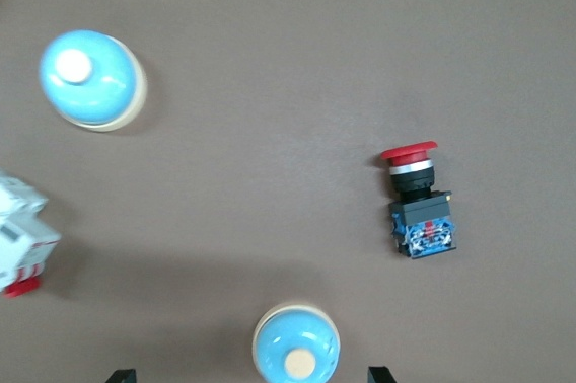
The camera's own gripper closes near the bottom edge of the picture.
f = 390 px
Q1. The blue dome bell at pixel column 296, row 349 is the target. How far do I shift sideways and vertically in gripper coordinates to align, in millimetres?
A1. Right 24 mm / down 31 mm

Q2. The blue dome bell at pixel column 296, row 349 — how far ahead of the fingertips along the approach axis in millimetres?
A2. About 98 mm

